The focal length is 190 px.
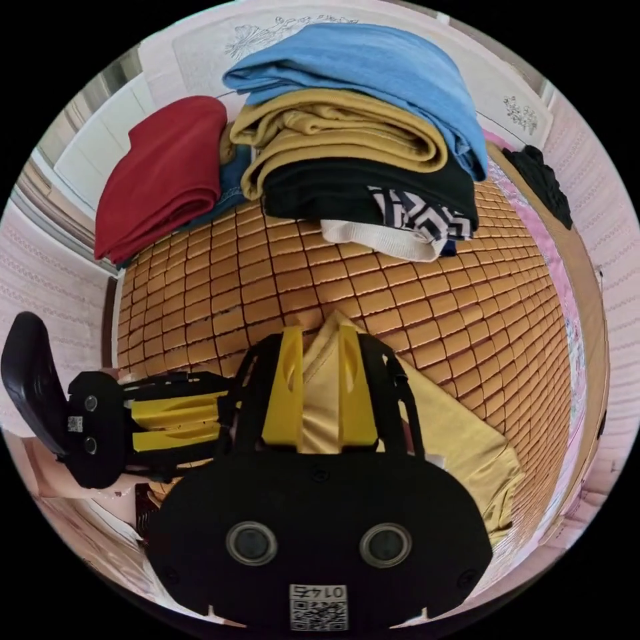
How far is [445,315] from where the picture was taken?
0.545 feet

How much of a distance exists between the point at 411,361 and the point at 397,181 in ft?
0.490

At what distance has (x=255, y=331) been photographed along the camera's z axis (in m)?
0.165

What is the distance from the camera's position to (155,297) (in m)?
0.178

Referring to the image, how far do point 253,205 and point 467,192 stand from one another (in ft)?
0.729

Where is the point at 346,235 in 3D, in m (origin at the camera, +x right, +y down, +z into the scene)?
(0.023, -0.082, 0.157)

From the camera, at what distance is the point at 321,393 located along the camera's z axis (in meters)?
0.152

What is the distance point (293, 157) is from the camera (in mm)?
107

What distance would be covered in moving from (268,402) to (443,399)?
157 millimetres

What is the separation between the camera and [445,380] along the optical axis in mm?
151

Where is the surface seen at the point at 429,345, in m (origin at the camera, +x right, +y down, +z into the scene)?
(0.103, 0.019, 0.159)

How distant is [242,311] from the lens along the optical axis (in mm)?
170

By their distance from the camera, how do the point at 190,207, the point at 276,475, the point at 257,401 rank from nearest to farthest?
the point at 276,475
the point at 257,401
the point at 190,207

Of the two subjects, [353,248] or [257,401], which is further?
[353,248]

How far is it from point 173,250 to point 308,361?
0.738 feet

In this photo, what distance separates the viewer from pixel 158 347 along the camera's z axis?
16.4 cm

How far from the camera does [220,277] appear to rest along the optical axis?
0.582ft

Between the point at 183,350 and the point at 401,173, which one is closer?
the point at 401,173

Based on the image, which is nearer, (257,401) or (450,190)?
(257,401)

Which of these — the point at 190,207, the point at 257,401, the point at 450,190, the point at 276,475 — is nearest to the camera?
the point at 276,475

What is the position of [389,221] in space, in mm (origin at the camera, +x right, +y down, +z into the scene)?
(53, -81, 126)

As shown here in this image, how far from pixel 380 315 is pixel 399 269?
0.054 m

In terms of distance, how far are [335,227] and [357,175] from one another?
4.8 cm
